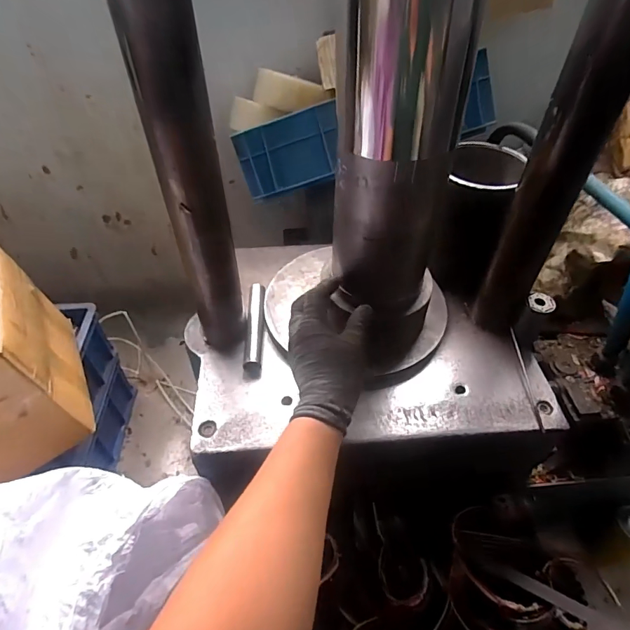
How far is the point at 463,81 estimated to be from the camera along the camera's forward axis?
0.371 m

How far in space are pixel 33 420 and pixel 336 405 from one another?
1.448 ft

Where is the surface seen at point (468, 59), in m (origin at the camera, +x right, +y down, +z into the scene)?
(0.128, -0.213, 0.359)

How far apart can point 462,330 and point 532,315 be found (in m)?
0.096

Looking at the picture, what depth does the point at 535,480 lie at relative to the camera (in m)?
0.661

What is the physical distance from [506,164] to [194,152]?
1.477ft

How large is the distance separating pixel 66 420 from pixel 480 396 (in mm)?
575

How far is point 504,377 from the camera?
57.2cm

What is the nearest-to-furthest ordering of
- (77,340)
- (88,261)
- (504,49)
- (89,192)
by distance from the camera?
(504,49)
(77,340)
(89,192)
(88,261)

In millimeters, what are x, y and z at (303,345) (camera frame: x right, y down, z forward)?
(-12, 33, 461)

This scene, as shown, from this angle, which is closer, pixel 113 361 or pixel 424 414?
pixel 424 414

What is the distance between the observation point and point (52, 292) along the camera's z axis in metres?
1.246

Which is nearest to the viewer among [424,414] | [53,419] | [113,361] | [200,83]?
[200,83]

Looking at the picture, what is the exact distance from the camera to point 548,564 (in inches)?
28.61

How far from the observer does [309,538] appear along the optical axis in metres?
0.353

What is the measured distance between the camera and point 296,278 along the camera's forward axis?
675 mm

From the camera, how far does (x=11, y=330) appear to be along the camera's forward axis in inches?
22.30

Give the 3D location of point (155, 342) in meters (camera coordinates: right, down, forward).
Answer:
(-0.454, 0.077, 1.222)

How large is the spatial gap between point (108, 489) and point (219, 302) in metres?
0.286

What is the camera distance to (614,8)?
0.359 m

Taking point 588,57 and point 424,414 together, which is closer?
point 588,57

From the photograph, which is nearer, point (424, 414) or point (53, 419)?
point (424, 414)

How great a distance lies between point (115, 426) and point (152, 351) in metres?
0.304
